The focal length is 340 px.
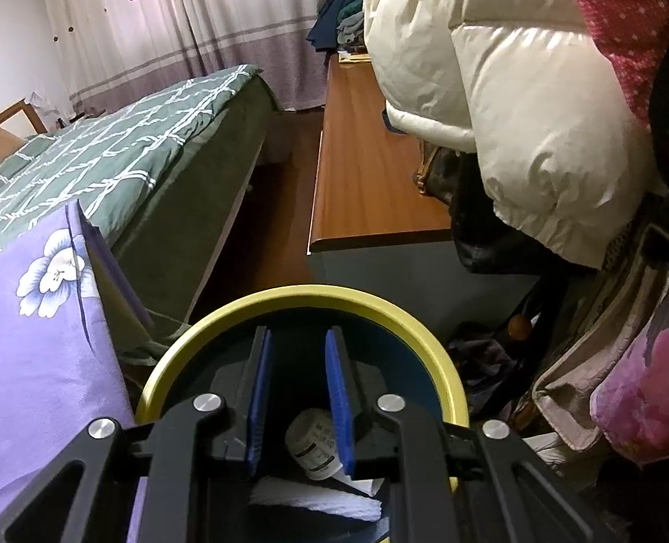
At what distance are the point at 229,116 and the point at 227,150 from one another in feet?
0.621

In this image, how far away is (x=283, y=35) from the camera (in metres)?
2.139

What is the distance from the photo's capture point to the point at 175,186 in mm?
892

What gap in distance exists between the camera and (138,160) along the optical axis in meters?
0.894

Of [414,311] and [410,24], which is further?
[414,311]

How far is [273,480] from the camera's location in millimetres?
332

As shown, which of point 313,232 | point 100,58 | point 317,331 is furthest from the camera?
point 100,58

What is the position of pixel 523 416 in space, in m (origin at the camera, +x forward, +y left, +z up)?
(0.486, -0.329, -0.248)

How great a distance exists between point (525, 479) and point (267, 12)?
2.843 m

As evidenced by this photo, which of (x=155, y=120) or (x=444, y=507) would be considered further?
(x=155, y=120)

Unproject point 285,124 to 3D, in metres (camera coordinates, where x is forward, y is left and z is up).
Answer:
(2.090, 0.304, 0.967)

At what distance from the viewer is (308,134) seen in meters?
2.290

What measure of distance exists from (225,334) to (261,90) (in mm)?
1831

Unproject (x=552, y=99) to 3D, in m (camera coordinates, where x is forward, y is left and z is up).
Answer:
(0.120, -0.104, 0.076)

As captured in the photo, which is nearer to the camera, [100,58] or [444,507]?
[444,507]

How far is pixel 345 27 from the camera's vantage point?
157.8 cm

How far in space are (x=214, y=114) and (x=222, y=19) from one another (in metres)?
1.595

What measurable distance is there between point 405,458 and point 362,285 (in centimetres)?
51.2

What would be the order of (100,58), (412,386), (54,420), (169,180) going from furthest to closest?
(100,58) > (169,180) > (412,386) > (54,420)

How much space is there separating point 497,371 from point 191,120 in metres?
1.253

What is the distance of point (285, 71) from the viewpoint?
2322 millimetres

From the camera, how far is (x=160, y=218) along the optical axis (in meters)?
0.816

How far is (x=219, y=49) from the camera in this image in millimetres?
2200
